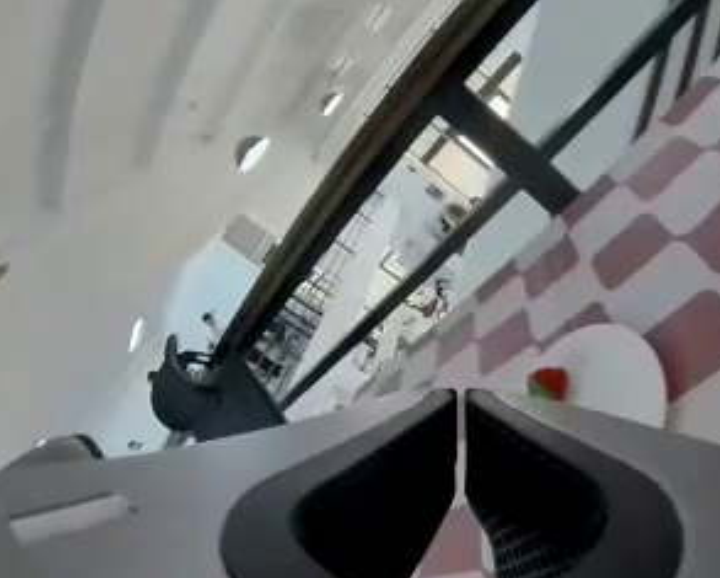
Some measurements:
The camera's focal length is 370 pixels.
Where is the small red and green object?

The small red and green object is on the white plate.

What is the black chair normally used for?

It is normally used for sitting on.

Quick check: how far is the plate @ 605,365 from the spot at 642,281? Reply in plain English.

About 0.082 meters.

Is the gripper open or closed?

Almost fully closed

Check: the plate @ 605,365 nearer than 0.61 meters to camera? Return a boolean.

true

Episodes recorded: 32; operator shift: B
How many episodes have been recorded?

32 episodes

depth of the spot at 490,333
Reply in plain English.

0.454 meters from the camera.

